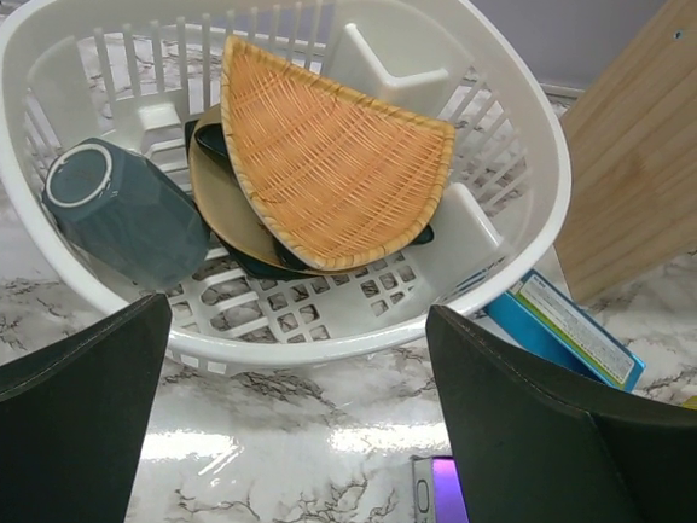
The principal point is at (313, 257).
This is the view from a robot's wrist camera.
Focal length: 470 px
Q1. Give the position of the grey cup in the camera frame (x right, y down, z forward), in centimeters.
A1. (-12.4, -3.0, 29.7)

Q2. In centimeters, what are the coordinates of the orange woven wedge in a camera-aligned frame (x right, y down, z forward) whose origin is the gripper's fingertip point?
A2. (2.6, -11.4, 29.0)

